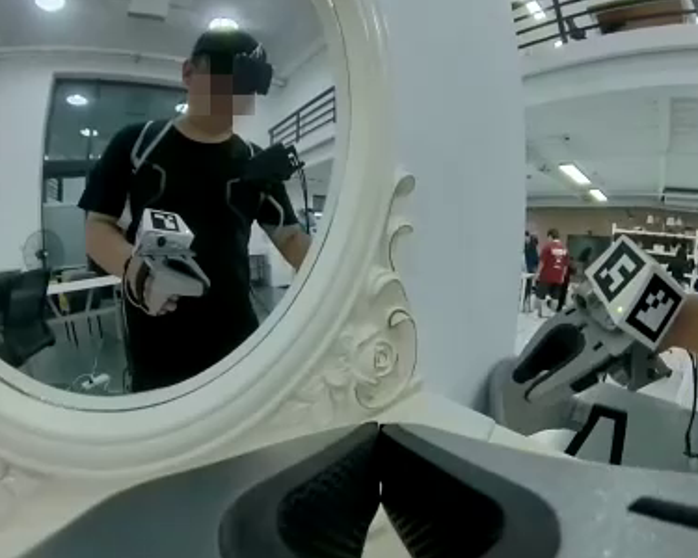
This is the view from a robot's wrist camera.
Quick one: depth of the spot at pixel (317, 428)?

Looks like 31.3 centimetres.

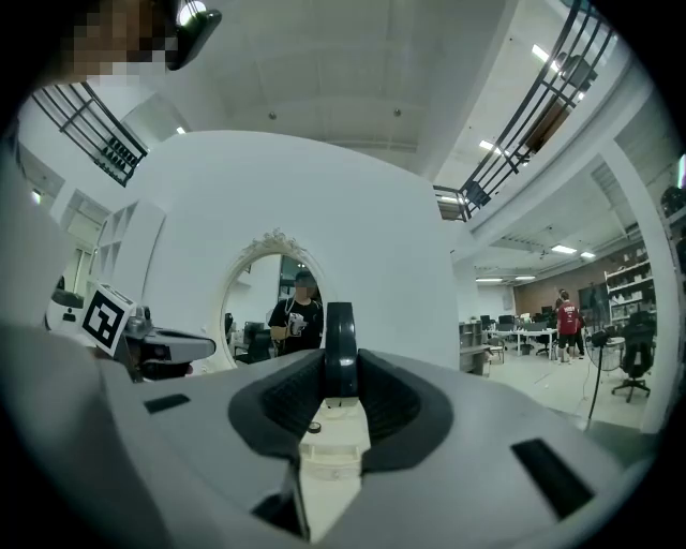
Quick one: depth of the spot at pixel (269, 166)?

Looks like 83.8 centimetres.

